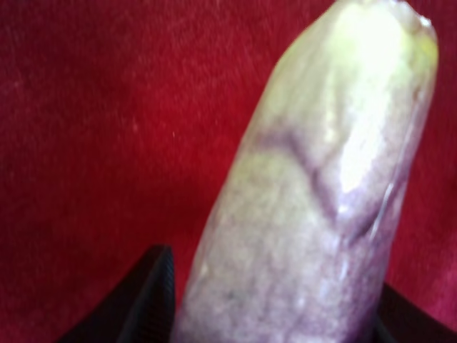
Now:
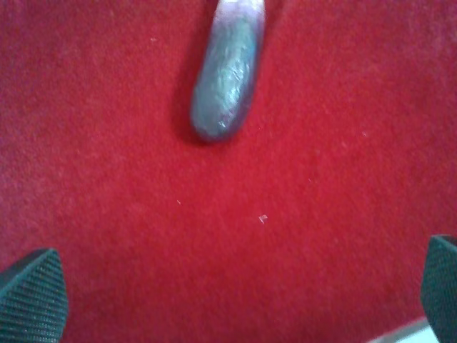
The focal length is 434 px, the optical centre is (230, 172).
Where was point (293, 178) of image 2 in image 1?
out of view
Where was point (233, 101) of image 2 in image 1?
out of view
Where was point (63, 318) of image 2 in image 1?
on the gripper
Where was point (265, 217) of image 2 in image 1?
out of view
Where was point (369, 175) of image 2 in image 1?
out of view
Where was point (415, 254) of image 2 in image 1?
out of view
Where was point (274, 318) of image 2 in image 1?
out of view
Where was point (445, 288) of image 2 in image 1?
on the gripper
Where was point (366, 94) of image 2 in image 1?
out of view
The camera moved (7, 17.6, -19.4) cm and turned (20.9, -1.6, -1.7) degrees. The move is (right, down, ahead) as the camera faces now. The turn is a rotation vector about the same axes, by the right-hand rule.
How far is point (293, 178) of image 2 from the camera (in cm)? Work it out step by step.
Same point in image 1: out of view, so can't triangulate
Estimated depth ≈ 33.3 cm
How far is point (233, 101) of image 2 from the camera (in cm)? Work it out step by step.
Same point in image 1: out of view, so can't triangulate
Estimated depth ≈ 30.4 cm
